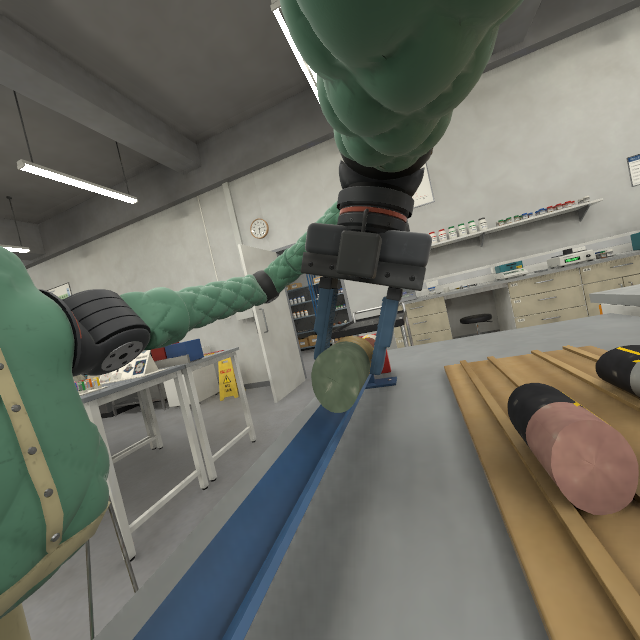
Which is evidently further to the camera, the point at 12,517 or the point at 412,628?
the point at 12,517

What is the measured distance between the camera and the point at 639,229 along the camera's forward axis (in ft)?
10.112

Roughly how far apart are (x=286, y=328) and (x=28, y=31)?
3.766 m

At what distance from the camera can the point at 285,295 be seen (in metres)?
4.390

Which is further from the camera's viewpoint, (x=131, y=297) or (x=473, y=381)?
(x=131, y=297)

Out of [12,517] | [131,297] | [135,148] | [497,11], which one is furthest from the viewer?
[135,148]

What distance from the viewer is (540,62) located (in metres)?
3.195

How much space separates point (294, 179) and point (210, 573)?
181.76 inches

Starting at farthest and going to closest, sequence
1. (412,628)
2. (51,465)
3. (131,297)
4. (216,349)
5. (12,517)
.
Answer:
(216,349), (131,297), (51,465), (12,517), (412,628)

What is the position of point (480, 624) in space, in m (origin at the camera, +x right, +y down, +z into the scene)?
(0.075, 0.142, 0.133)

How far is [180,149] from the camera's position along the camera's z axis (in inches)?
161.39

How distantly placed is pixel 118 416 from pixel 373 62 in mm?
6253

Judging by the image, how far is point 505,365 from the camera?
450mm

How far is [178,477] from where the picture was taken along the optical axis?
2222 mm

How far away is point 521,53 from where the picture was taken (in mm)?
3184

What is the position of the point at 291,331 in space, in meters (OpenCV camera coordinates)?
(-0.431, 0.174, 4.337)

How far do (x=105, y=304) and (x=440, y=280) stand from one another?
3.742 meters

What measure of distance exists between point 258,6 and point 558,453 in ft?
13.332

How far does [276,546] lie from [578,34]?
202.31 inches

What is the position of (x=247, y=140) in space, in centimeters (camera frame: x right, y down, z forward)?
(-106.4, -263.4, 421.3)

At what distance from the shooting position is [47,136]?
3.688 m

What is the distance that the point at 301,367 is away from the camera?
14.464 ft

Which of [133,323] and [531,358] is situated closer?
[531,358]
